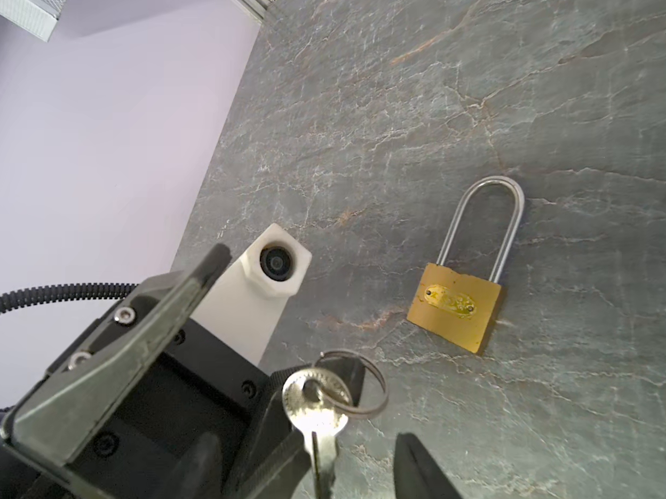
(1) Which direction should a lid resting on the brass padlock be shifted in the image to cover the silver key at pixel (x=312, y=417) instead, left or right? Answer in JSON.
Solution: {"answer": "left"}
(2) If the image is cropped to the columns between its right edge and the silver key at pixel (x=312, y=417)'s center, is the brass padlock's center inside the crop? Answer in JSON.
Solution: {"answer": "yes"}
